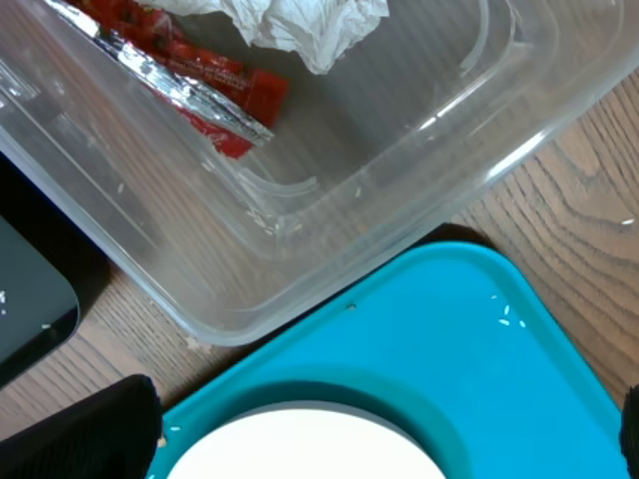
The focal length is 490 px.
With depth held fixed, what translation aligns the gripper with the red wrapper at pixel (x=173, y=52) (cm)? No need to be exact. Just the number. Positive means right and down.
-9, -5

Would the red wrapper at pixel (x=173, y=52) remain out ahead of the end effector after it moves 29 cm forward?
Nope

